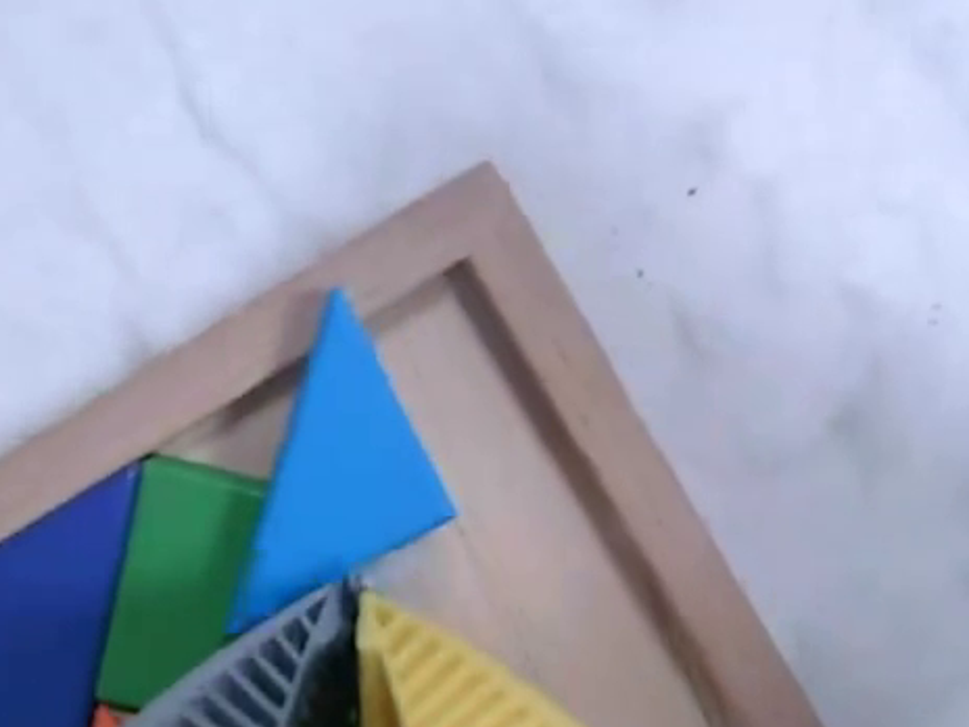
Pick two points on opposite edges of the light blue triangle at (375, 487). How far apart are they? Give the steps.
True span ≈ 2.6 cm
Edge pixels: (275, 458), (454, 510)
Span in pixels = √((454 − 275)² + (510 − 458)²) = 186 px
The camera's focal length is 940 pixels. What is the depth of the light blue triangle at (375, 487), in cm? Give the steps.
Distance = focal length × true span ÷ span in pixels = 940 × 2.6 ÷ 186 = 13.1 cm
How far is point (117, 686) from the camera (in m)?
0.13
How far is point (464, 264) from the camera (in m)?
0.14
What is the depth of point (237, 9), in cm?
13.6
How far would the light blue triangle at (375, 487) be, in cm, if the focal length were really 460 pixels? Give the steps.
Distance = focal length × true span ÷ span in pixels = 460 × 2.6 ÷ 186 = 6.4 cm
